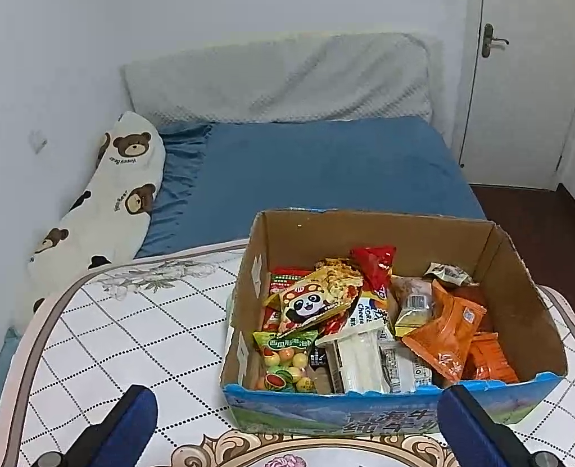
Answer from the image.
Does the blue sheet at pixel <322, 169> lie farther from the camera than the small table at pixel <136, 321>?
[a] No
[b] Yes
b
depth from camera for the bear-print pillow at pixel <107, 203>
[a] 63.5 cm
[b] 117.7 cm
b
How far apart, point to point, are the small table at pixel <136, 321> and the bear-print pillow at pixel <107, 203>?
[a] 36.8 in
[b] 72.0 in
a
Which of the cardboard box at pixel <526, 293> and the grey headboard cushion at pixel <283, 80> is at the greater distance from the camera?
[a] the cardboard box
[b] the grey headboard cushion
b
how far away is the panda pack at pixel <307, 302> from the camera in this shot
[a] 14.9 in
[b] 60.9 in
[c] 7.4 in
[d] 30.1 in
a
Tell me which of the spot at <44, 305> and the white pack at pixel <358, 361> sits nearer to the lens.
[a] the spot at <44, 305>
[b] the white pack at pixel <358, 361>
b
